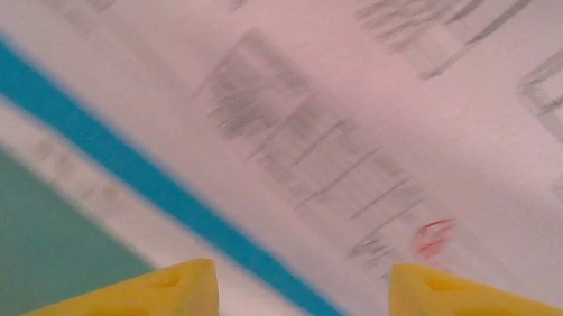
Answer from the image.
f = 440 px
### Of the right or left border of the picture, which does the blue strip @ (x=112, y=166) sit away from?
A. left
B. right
B. right

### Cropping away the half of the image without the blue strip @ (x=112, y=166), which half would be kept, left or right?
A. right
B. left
B. left

